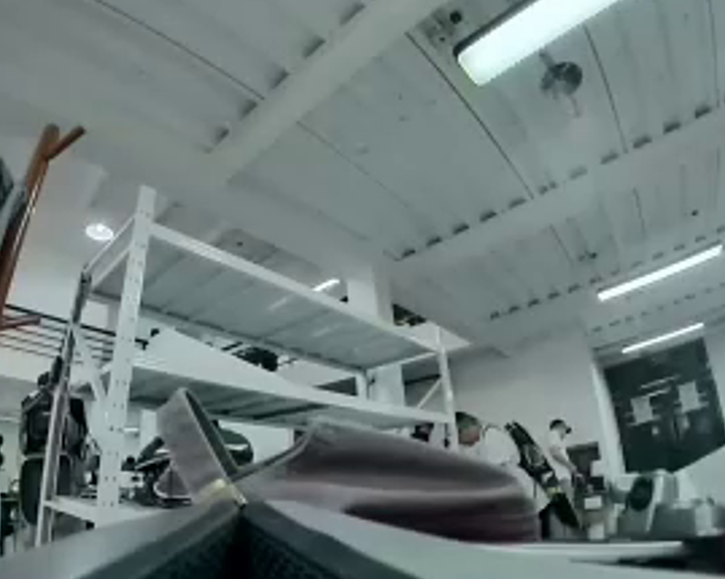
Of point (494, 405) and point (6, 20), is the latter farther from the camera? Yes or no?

no

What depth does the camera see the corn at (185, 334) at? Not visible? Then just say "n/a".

n/a

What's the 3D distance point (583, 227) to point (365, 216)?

About 1.95 meters, straight-line.

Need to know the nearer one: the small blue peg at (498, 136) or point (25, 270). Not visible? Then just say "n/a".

n/a

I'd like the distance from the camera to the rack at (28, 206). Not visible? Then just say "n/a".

Approximately 0.50 meters.

